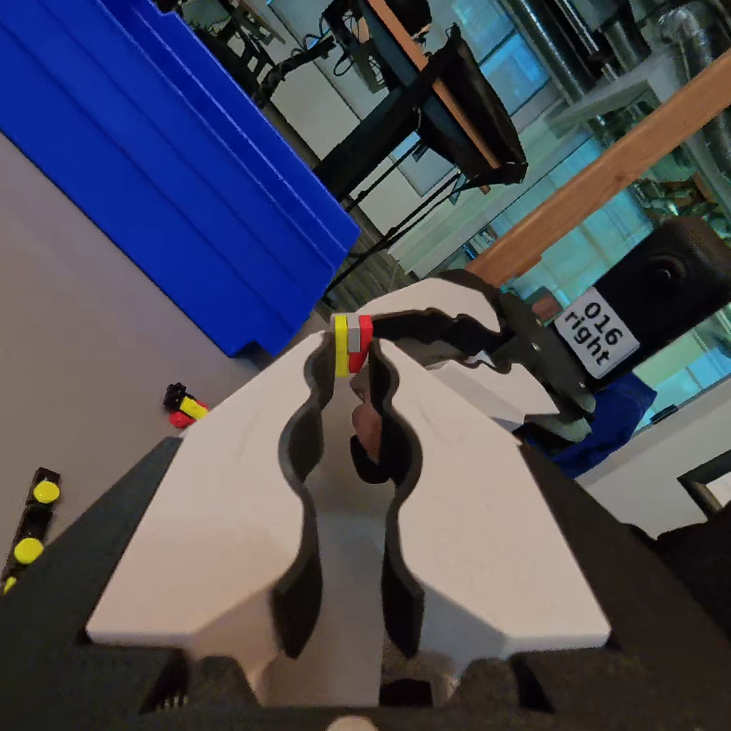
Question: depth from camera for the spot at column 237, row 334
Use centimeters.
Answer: Maybe 35.9 cm.

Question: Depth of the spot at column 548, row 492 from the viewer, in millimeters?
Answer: About 84 mm.

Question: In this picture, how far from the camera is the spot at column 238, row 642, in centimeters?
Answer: It's roughly 6.4 cm from the lens.

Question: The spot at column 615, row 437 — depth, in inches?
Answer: Looks like 79.7 in.

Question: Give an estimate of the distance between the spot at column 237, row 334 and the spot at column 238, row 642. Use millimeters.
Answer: The distance is about 309 mm.

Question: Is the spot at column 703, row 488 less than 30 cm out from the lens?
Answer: No

